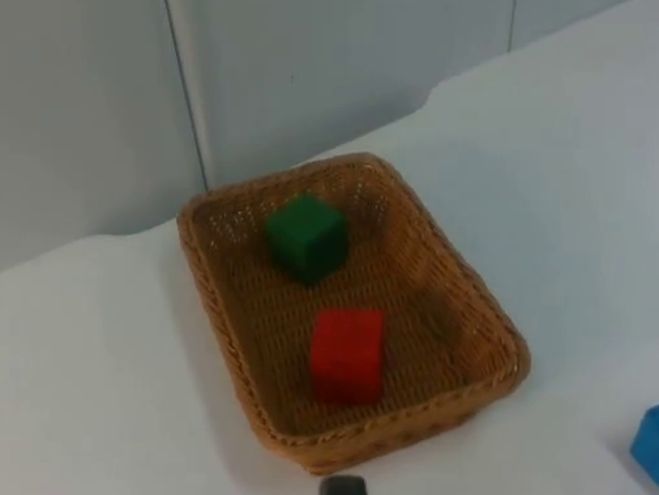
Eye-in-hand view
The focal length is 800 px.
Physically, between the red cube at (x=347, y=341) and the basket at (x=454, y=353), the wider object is the basket.
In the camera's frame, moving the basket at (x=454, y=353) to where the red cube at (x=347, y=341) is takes 3.3 inches left, 0.4 inches up and 1.7 inches back.
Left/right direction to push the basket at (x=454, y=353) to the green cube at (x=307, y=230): left.
